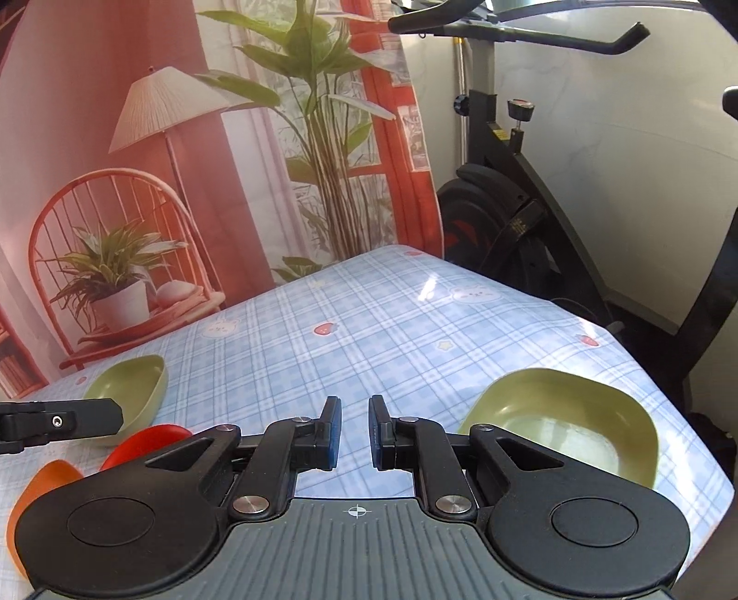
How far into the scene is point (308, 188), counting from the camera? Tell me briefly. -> 65.4 cm.
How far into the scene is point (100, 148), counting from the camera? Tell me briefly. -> 45.9 cm.
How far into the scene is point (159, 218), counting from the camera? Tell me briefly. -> 57.7 cm.
